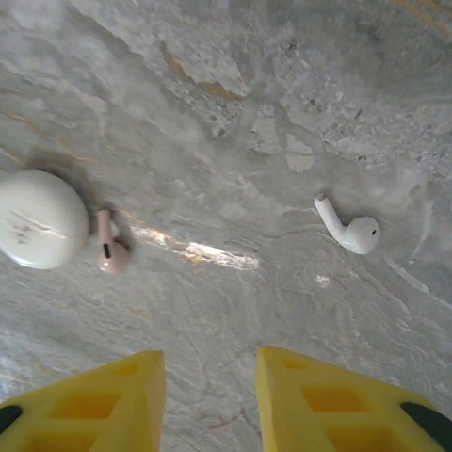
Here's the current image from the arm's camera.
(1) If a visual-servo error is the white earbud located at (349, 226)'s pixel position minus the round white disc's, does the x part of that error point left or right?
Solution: Right.
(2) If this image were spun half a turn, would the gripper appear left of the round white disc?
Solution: Yes.
